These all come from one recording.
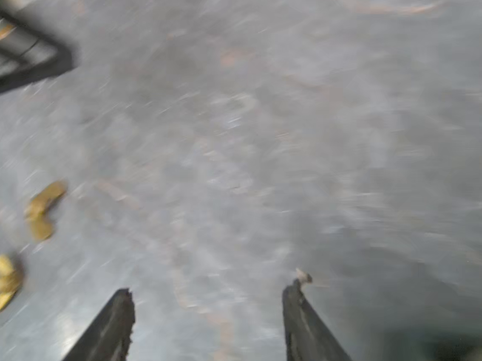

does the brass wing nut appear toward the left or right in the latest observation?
left

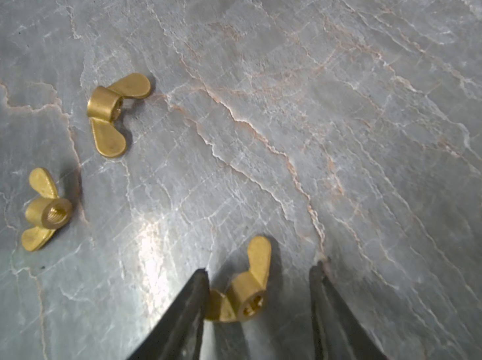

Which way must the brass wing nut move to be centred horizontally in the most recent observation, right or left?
right

